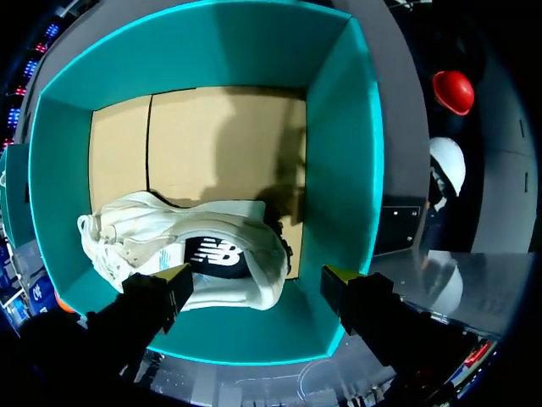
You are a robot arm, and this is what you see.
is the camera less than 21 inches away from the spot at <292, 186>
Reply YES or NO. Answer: YES
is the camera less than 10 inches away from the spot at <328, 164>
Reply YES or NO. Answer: YES
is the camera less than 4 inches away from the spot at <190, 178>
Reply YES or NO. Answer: NO
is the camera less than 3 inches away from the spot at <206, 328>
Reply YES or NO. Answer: NO
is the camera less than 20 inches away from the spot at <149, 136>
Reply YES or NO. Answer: YES
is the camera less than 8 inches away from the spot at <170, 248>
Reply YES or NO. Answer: YES
